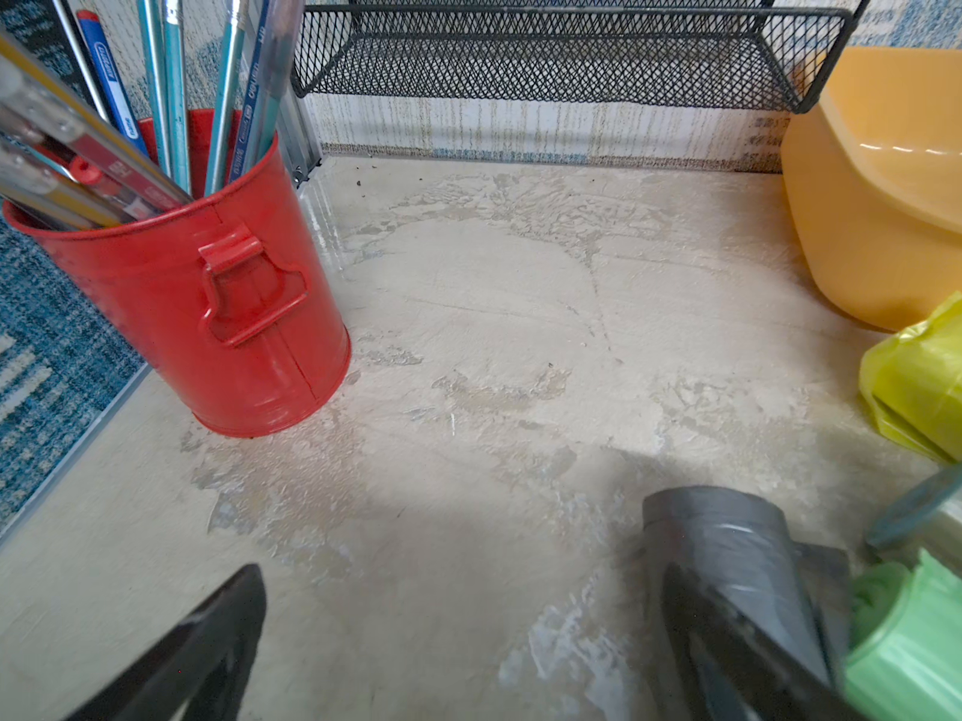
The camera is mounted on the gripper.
The end effector reaches the red pencil bucket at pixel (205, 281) with its fingertips after moving 8.7 cm to the left, 4.6 cm up and 6.8 cm forward.
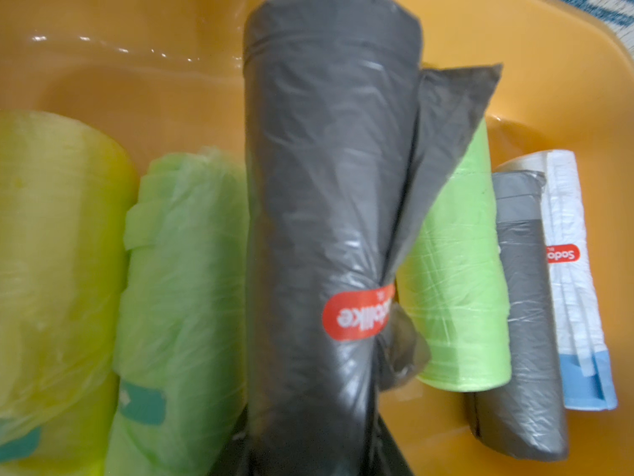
The end effector reaches the green roll at pixel (451, 280) with its fingertips after moving 6.3 cm to the right, 1.8 cm up and 4.4 cm forward.
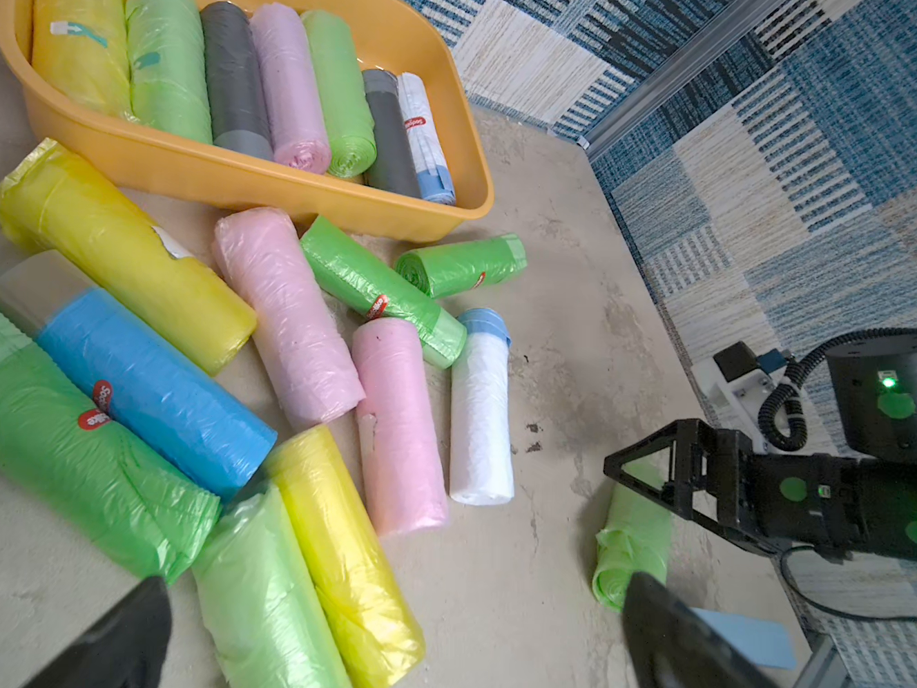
The end effector reaches the grey roll at pixel (239, 121) with its fingertips after moving 10.9 cm to the left, 6.4 cm up and 27.9 cm forward.
